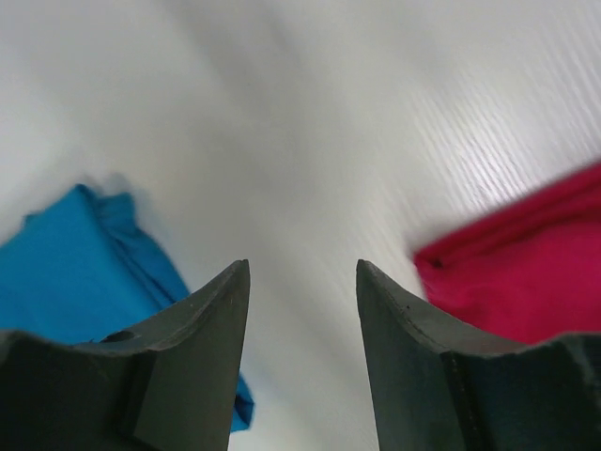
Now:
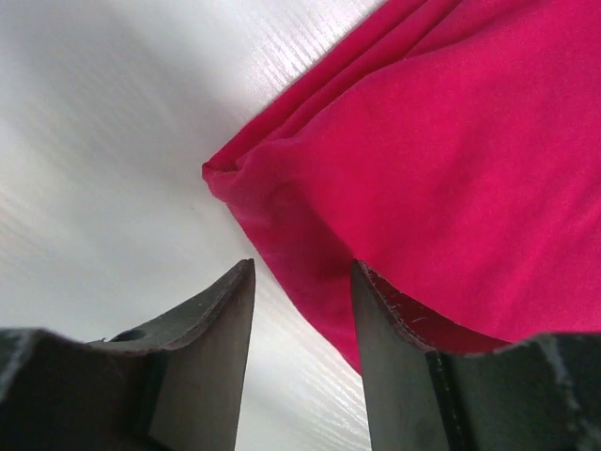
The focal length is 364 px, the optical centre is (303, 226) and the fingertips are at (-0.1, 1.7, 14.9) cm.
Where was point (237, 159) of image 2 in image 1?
[441, 257]
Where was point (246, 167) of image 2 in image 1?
[447, 270]
